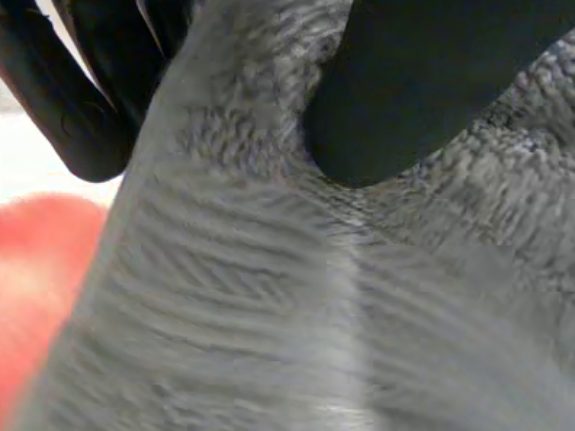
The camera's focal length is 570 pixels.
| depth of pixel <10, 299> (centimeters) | 26.4 |
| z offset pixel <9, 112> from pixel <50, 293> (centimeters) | 32.7 |
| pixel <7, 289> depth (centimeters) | 27.0 |
